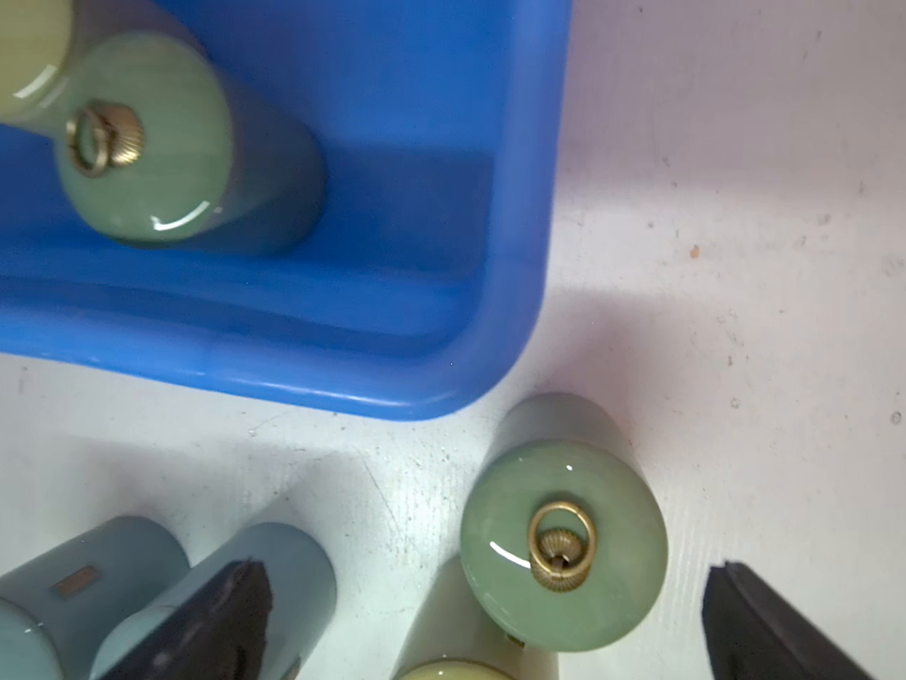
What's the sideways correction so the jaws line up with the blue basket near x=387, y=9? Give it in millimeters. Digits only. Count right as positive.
-62
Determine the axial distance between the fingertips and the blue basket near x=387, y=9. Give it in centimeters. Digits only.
24.1
